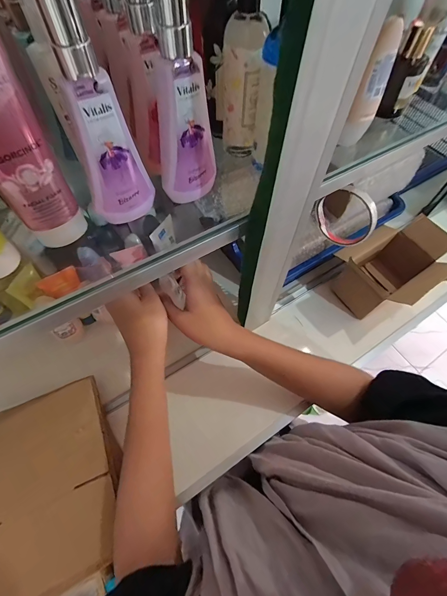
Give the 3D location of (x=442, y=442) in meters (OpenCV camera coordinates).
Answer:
(0.174, 0.115, 0.225)

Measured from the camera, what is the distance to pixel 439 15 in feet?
1.117

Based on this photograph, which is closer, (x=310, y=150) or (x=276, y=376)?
(x=310, y=150)

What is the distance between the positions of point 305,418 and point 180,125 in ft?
1.748

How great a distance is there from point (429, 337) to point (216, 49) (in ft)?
6.148

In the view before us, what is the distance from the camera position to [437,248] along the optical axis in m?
0.485

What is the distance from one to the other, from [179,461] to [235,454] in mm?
77

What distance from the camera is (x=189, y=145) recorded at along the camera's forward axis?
243 millimetres

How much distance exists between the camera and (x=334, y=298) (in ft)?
1.751

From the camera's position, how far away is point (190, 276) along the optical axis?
0.360 m

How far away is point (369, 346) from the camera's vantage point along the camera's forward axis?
0.472 m

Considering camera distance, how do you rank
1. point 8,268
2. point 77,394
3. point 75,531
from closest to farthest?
point 8,268 < point 75,531 < point 77,394

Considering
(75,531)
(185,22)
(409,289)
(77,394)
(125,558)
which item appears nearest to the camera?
(185,22)

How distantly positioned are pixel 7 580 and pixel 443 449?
1.452 ft

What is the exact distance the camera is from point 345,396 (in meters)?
0.372

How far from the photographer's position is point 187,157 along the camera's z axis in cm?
25.0

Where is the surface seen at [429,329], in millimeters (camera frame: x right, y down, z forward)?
(1215, 185, 1675)

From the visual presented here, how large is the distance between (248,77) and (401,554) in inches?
14.75

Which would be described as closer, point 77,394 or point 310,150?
point 310,150

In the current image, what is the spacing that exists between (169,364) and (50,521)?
22.8 centimetres

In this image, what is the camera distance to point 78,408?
381 millimetres

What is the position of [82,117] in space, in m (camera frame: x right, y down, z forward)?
(-0.096, -0.122, 0.192)
